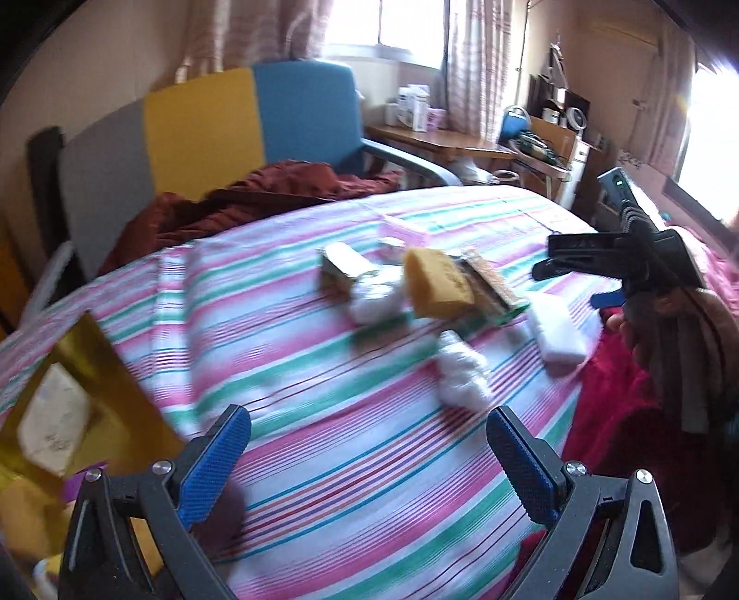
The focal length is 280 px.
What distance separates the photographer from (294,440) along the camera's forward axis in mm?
189

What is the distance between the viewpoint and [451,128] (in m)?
1.258

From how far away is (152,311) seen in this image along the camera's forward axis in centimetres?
27.2

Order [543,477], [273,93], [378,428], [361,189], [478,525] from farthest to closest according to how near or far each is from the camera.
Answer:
[273,93] → [361,189] → [378,428] → [478,525] → [543,477]

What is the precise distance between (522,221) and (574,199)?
2139 millimetres

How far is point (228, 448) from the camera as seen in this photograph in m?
0.088

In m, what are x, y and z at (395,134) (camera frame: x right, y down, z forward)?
(0.113, -0.783, 0.983)

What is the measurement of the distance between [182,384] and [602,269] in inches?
14.97

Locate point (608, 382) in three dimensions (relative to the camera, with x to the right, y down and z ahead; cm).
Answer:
(24.8, 6.1, 21.1)

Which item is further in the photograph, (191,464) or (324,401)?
(324,401)

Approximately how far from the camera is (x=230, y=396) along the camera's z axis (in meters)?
0.208

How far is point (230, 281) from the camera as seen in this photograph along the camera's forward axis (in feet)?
1.026

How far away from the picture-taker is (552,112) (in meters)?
1.390

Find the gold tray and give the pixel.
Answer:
[99,369]

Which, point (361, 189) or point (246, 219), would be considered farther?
point (361, 189)

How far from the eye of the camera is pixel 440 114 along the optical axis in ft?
3.767

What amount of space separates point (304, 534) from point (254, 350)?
0.163 metres

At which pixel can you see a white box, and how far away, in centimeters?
(558, 331), 25.2 centimeters

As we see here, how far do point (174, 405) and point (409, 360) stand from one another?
215 mm
